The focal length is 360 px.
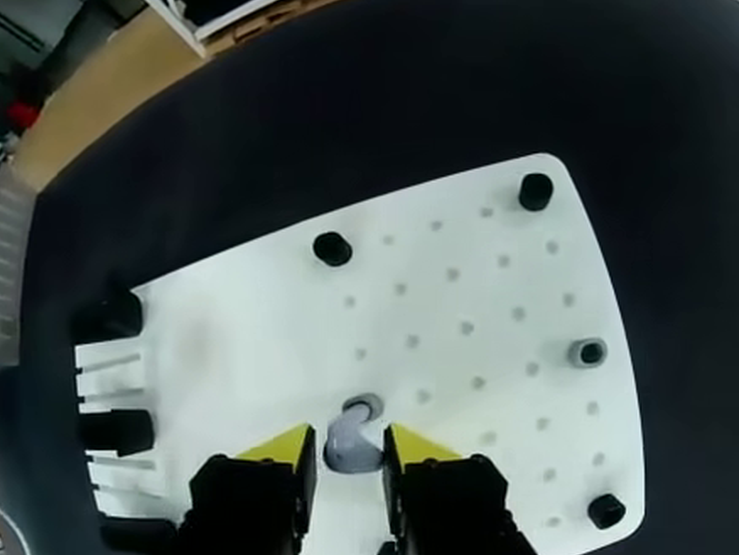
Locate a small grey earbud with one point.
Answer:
(350, 439)

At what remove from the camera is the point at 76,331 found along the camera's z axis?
0.492 feet

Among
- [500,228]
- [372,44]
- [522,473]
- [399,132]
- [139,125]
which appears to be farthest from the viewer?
[139,125]

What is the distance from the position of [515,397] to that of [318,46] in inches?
8.67

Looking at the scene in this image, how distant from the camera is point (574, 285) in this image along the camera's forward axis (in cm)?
11.5

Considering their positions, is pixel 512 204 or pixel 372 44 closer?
pixel 512 204

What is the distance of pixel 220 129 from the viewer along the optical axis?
19.4cm

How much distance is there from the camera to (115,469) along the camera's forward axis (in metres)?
0.150

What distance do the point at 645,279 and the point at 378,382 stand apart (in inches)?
4.50

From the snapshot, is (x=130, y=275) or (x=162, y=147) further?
(x=162, y=147)

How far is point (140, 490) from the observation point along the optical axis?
142mm

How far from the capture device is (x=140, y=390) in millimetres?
155

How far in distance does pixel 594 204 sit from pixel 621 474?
10.7 centimetres

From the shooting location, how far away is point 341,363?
130 mm

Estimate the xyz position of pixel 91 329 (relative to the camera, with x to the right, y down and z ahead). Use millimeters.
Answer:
(-148, 25, 147)

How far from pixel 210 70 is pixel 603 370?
30.4 cm

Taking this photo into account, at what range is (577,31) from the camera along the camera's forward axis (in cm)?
14.7

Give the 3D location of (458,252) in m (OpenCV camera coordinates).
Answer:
(0.033, -0.010, 0.129)

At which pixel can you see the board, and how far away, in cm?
[466, 331], 12.2 cm
